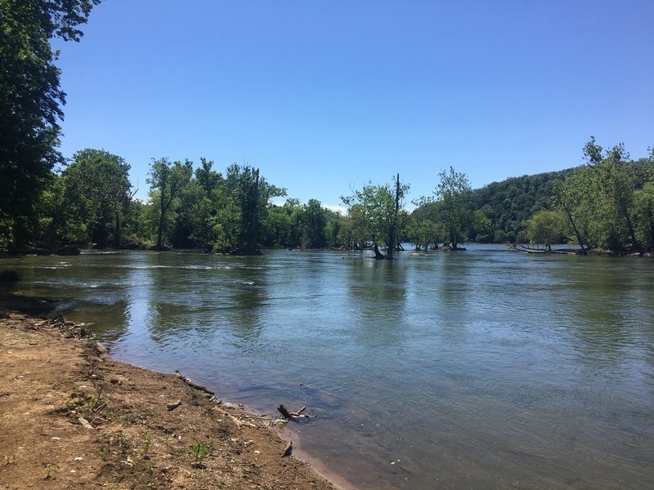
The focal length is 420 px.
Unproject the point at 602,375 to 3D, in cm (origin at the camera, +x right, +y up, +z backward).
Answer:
(667, -315, -1014)

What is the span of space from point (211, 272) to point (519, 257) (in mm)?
58358

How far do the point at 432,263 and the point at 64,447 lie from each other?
5514cm

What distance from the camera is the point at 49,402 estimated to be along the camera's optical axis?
18.8 feet

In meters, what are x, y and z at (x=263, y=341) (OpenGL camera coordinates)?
(-1.99, -3.04, -13.19)

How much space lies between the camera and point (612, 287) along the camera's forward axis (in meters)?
27.8

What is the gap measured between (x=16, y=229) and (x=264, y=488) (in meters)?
50.1

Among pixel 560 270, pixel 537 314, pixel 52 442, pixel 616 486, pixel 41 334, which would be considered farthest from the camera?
pixel 560 270

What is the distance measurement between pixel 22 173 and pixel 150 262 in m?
29.6

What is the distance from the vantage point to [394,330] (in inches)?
597

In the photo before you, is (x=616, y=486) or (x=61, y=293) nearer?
(x=616, y=486)

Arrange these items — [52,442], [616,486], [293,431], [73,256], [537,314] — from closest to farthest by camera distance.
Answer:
1. [52,442]
2. [616,486]
3. [293,431]
4. [537,314]
5. [73,256]

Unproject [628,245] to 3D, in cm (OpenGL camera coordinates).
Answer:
(5706, -8, -7950)

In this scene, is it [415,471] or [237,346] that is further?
[237,346]

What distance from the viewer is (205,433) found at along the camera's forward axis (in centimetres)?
584

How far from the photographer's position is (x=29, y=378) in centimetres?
673

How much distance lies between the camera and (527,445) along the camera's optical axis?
6621 mm

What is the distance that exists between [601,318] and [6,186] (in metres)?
27.5

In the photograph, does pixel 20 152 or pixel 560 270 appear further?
pixel 560 270

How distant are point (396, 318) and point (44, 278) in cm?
2468

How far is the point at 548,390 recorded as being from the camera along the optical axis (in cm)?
912

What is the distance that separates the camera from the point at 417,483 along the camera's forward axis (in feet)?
17.9

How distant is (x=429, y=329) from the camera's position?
15320 mm
